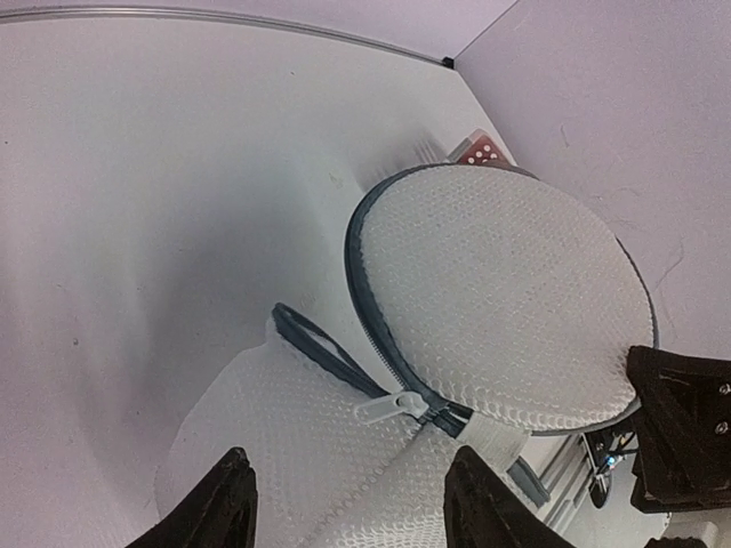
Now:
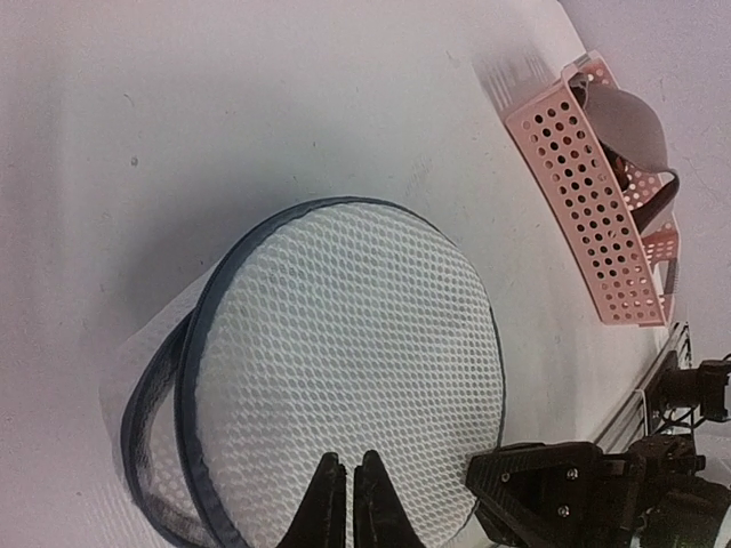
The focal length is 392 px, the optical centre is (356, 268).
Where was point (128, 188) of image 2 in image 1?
[74, 362]
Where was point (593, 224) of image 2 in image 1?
hidden
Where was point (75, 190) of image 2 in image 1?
[36, 367]
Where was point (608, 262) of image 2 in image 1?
hidden
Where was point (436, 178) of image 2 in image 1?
[322, 303]
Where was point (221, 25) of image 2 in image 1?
[123, 205]
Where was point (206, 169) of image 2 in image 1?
[128, 339]
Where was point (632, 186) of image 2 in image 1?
hidden
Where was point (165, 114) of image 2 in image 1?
[91, 297]
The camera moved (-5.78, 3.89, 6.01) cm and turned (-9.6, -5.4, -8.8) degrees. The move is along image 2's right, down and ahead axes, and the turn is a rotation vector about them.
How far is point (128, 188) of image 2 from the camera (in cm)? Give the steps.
In image 1: (74, 362)
Lens distortion: too large to triangulate
Estimated depth ≈ 17.3 cm
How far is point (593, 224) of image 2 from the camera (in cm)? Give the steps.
In image 1: hidden, so can't triangulate
Estimated depth ≈ 33.8 cm
